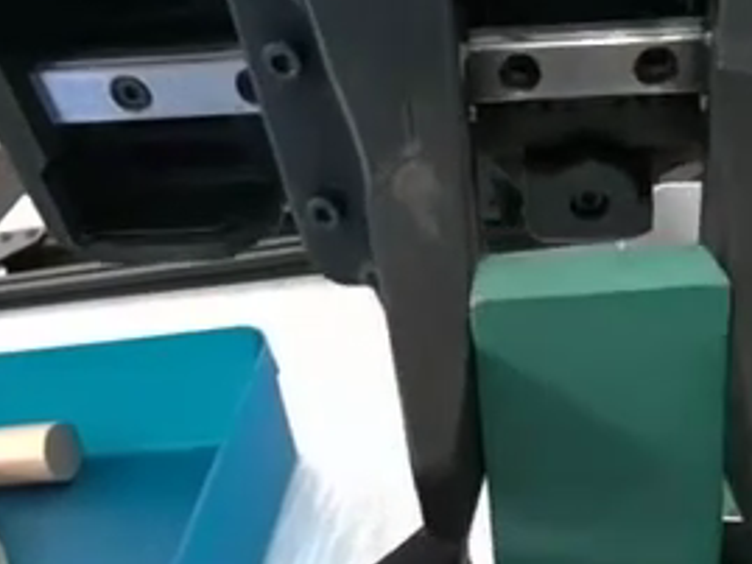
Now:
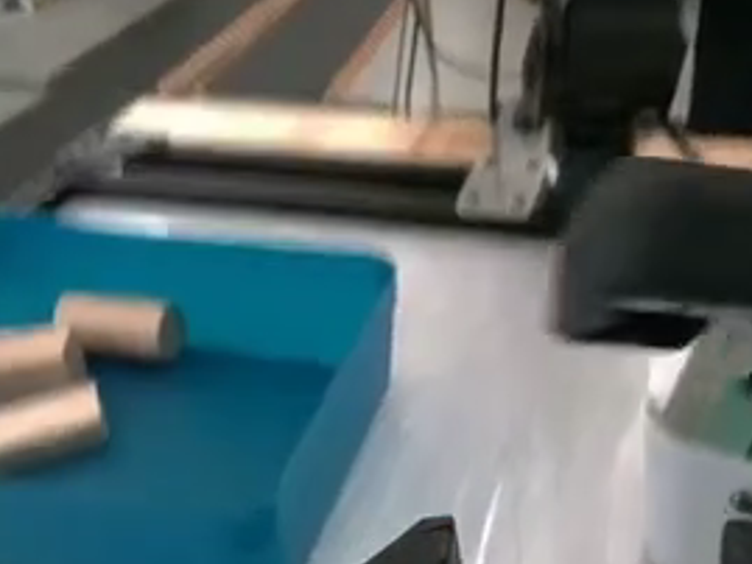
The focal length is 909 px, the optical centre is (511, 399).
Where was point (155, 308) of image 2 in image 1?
[39, 430]
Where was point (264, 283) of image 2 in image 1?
[141, 379]
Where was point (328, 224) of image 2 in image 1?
[221, 285]
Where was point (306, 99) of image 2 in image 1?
hidden
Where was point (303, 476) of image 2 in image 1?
out of view
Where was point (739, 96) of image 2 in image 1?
hidden
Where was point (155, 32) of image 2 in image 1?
hidden
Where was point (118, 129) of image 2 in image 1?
[0, 228]
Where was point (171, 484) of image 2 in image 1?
out of view
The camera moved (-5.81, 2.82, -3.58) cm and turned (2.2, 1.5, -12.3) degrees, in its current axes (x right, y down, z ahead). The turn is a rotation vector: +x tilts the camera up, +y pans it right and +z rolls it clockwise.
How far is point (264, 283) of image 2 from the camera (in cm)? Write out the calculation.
Same point in image 1: (141, 379)
Lens distortion: small
With the camera's turn undone = (141, 379) rotated by (-2.2, -1.5, 12.3) degrees = (123, 332)
Disparity in x = 123 - 264 = -141 px
Pixels from centre = 123 - 511 = -388 px
Depth = (focal length * move right - pixels from centre * move ahead) / disparity = (909 * (-5.81) - (-388) * (-3.58)) / (-141) = (-5281.29 - 1389.04) / (-141) = -6670.33 / (-141) = 47.3 cm
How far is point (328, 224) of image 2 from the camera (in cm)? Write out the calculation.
Same point in image 1: (221, 285)
Lens distortion: small
With the camera's turn undone = (221, 285) rotated by (-2.2, -1.5, 12.3) degrees = (224, 257)
Disparity in x = 224 - 328 = -104 px
Pixels from centre = 224 - 511 = -287 px
Depth = (focal length * move right - pixels from centre * move ahead) / disparity = (909 * (-5.81) - (-287) * (-3.58)) / (-104) = (-5281.29 - 1027.46) / (-104) = -6308.75 / (-104) = 60.7 cm
